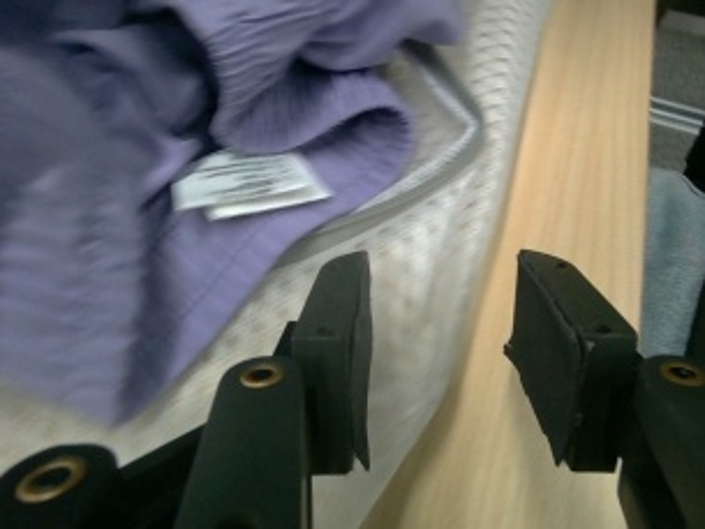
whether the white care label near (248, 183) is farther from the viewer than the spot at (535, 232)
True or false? false
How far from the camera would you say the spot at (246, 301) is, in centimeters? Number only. 11.2
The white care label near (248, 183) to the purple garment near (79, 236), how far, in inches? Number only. 1.6
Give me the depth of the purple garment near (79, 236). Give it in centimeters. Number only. 12.1
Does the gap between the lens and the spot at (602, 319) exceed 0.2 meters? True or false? false
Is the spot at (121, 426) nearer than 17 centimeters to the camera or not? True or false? true
